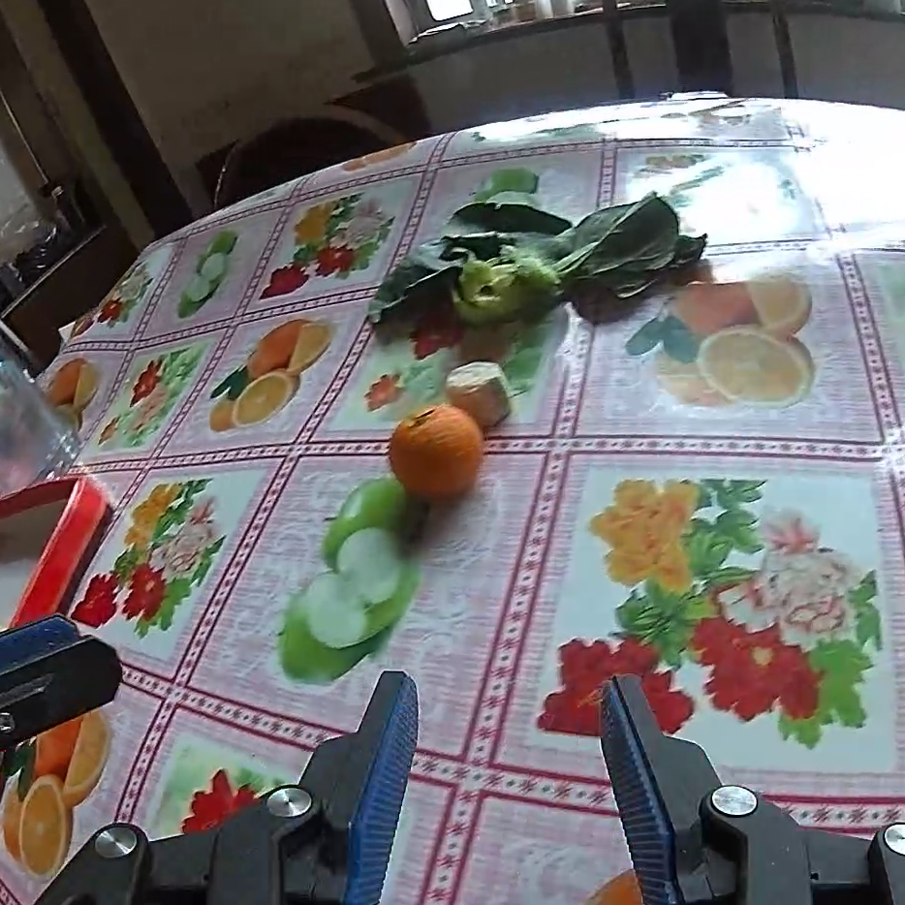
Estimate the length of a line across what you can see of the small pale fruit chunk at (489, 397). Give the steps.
True span ≈ 2.8 cm
Edges: (455, 369), (509, 413)
Span in the image = √((509 − 455)² + (413 − 369)²) = 70 px
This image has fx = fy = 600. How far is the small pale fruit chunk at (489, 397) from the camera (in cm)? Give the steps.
Distance = focal length × true span ÷ span in the image = 600 × 2.8 ÷ 70 = 24.0 cm
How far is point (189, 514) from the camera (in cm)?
26.1
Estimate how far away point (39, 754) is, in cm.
19.5
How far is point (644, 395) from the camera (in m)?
0.221
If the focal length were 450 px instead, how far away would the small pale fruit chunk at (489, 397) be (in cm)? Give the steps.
Distance = focal length × true span ÷ span in the image = 450 × 2.8 ÷ 70 = 18.0 cm
